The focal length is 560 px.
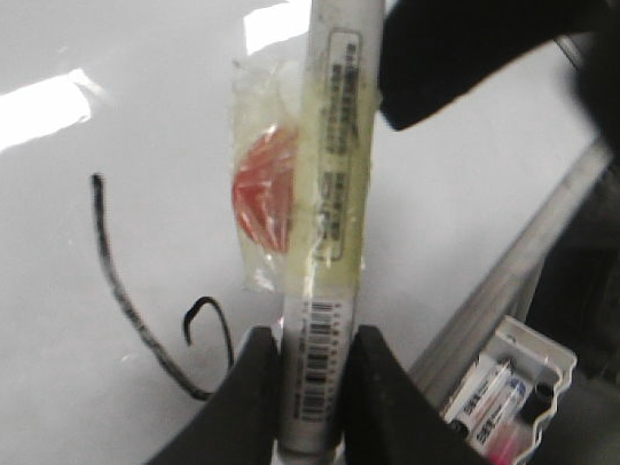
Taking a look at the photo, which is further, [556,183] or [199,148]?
[556,183]

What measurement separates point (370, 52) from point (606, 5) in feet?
0.297

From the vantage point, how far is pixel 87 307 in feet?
0.606

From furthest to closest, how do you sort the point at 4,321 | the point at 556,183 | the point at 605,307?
the point at 605,307
the point at 556,183
the point at 4,321

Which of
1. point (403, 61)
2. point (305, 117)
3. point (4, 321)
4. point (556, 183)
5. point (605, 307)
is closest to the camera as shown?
point (305, 117)

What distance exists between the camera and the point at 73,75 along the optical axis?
0.683 ft

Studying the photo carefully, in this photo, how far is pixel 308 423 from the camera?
0.330ft

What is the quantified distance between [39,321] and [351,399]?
118mm

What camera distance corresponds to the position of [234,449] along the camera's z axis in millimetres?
73

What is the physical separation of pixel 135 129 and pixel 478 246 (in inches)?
7.35

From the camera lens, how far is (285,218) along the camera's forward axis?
0.120 meters

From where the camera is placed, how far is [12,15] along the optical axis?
0.203 metres

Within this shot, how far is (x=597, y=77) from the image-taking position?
0.086 meters

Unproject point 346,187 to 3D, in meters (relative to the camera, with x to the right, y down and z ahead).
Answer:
(0.006, -0.008, 0.094)

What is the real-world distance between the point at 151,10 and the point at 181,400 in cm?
15.8

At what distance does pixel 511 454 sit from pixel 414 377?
21.0 cm

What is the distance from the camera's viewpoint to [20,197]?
7.26 inches

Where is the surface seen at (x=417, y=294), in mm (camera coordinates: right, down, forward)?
(50, 29, 266)

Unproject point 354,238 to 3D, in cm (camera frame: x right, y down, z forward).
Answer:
(0.8, 0.1, 9.7)

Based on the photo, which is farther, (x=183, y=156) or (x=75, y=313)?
(x=183, y=156)

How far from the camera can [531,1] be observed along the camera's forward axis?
14.0 cm

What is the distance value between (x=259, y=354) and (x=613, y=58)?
0.073 meters
